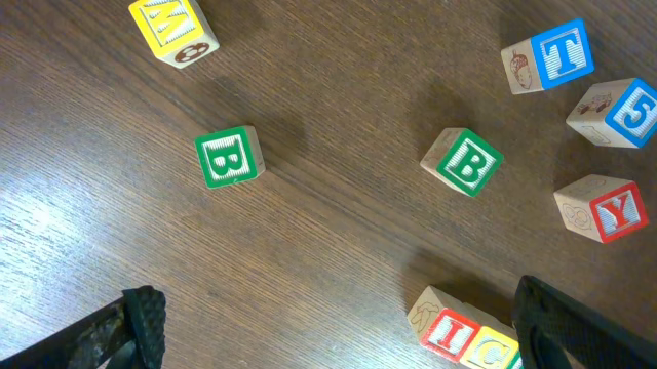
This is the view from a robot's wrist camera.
[request] how much do we shift the wrist sideways to center the fingers on the block seen at (548, 59)
I need it in centimeters. Tell me briefly.
[reply] Estimate: 12.4 cm right.
[request] how much do we shift the wrist sideways to center the fingers on the wooden cube seen at (598, 201)
I need it in centimeters. Tell me briefly.
[reply] Estimate: 16.4 cm right.
[request] How far into the scene is the block seen at (548, 59), counting from the camera (centimeters)? Tell me briefly.
[reply] Roughly 18.4 cm.
[request] Vertical misalignment, gripper frame, to the block seen at (548, 59): how much and which way (centimeters)? Tell me briefly.
[reply] 5.4 cm up relative to the gripper axis.
